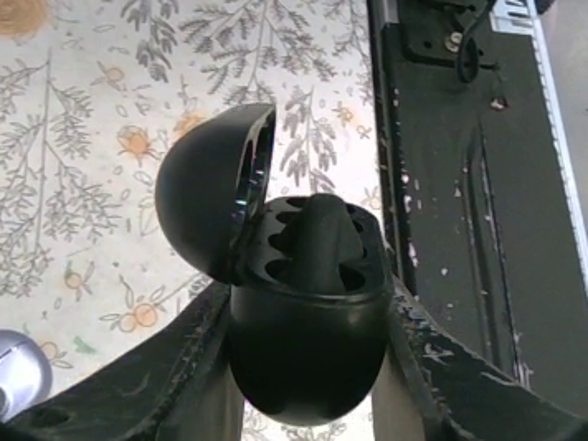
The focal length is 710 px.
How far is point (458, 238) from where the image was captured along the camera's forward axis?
0.45 m

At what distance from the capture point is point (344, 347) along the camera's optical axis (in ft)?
0.32

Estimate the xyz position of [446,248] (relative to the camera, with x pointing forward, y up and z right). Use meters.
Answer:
(0.441, -0.017, 0.095)

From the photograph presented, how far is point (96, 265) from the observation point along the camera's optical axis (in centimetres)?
38.7

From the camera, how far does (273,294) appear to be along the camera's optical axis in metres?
0.10

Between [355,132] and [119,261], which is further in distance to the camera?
[355,132]

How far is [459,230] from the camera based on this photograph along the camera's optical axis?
448 millimetres

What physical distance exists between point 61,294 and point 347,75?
9.12 inches

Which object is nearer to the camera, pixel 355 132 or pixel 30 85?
pixel 30 85

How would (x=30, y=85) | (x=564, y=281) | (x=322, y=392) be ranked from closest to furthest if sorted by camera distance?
(x=322, y=392)
(x=30, y=85)
(x=564, y=281)

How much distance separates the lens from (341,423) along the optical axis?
0.39 m

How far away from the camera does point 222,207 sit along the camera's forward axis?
0.325 feet

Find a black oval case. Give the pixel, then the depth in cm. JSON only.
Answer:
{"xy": [306, 324], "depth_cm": 9.5}

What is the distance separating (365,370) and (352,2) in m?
0.44

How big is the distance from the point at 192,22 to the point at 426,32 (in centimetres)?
16.4

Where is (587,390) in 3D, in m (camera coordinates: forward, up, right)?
(0.423, -0.102, 0.176)

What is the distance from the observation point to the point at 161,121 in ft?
1.41
